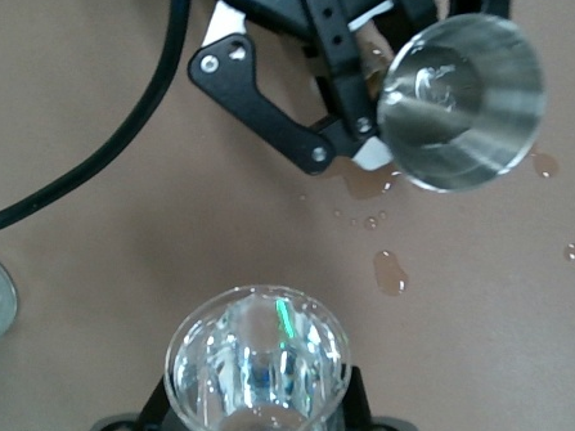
Planning a pinch grasp on the jigger seen at <463, 100>: how wide is it in centimeters? To grasp the jigger seen at <463, 100>, the gripper must open about 5.0 centimeters.
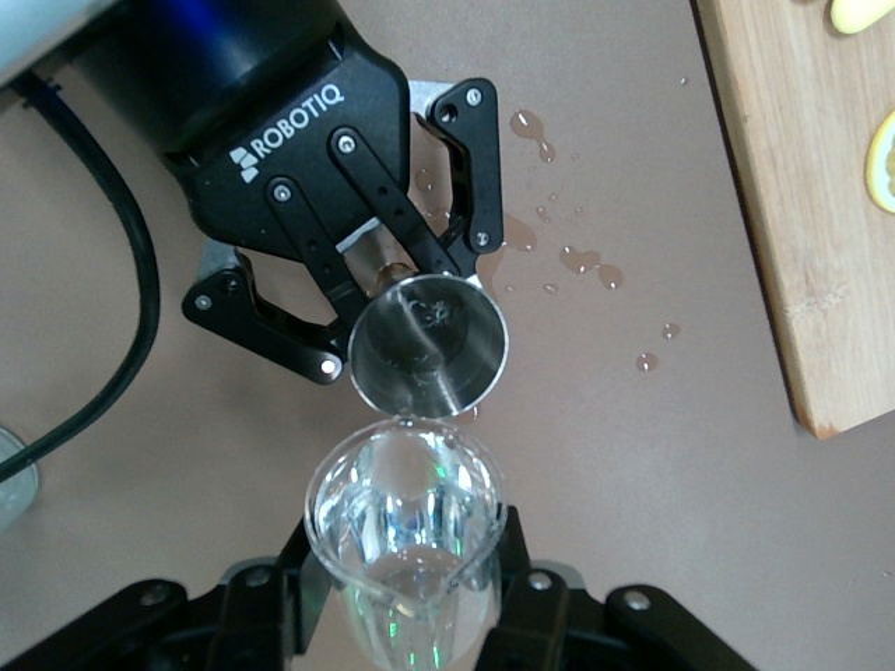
Planning a pinch grasp on the steel cup seen at <427, 351>: how wide is it in centimeters? To grasp the steel cup seen at <427, 351>, the gripper must open about 4.4 centimeters.
